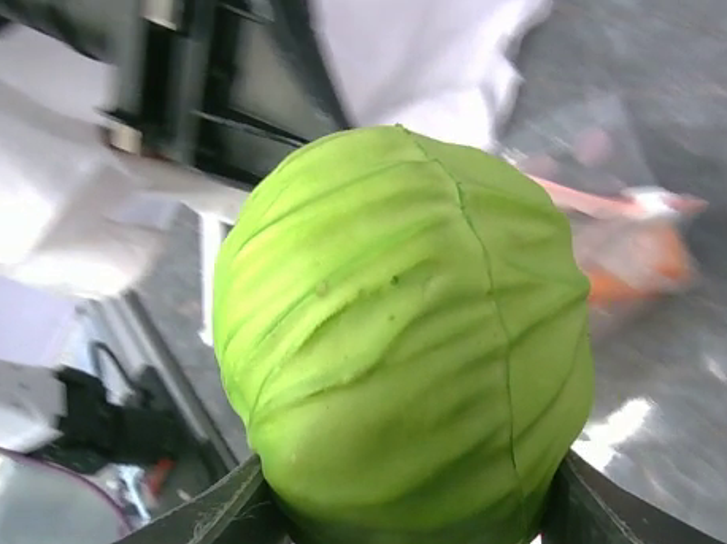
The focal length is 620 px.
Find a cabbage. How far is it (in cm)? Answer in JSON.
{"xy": [403, 356], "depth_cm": 10.0}
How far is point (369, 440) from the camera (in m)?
0.101
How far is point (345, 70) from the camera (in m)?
0.518
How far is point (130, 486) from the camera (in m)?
0.697
